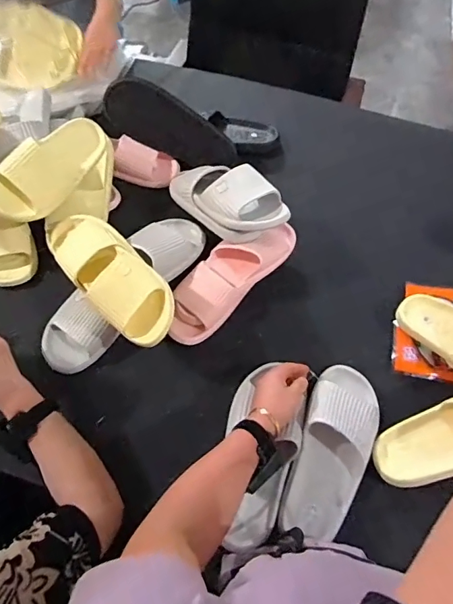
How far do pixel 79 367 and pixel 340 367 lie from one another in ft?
1.42

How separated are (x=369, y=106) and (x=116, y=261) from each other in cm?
202.5

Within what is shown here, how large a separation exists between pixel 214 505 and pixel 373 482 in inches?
11.36

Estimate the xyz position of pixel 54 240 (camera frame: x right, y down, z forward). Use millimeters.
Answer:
(-295, -105, 760)

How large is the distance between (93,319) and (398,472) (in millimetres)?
531

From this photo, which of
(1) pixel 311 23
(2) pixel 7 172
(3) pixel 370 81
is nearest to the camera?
(2) pixel 7 172

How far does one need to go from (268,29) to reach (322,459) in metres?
1.20

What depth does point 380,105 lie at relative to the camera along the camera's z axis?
2264mm

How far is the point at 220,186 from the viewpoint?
74.7 cm

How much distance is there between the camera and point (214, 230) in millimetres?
783

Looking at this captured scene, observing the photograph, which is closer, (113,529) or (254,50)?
(113,529)

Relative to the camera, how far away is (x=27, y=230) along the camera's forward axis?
0.84 metres

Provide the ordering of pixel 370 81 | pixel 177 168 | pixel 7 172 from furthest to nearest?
pixel 370 81, pixel 177 168, pixel 7 172

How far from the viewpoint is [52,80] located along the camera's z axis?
3.349ft

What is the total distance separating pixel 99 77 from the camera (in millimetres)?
1050

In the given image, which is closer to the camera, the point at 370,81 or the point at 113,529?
the point at 113,529

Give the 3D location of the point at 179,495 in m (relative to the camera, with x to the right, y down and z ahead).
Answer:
(-0.049, 0.201, 0.460)

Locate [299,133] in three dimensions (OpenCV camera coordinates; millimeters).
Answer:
(169, -390, 1019)

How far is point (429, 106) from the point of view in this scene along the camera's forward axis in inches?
88.20

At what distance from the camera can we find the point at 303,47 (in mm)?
1276

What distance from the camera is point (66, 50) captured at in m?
1.06

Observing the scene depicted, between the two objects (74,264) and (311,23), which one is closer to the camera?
(74,264)

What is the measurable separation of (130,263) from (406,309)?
0.48 metres
